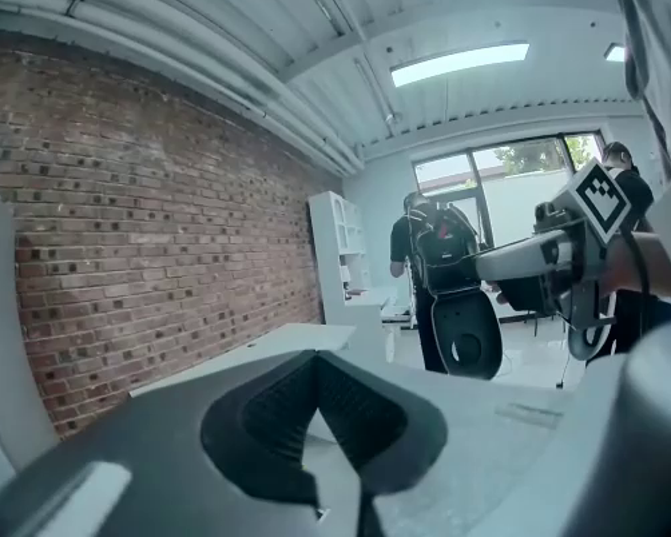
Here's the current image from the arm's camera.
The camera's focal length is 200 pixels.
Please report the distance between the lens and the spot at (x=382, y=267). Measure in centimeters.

294.7 centimeters

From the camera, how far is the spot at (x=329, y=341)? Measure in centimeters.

118.7 centimeters

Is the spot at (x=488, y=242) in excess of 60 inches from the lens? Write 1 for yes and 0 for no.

1

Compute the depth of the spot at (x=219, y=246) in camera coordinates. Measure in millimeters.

1104 millimeters

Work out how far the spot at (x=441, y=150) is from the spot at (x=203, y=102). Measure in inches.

120.1 inches

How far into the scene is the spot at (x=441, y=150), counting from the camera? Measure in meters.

2.566 meters

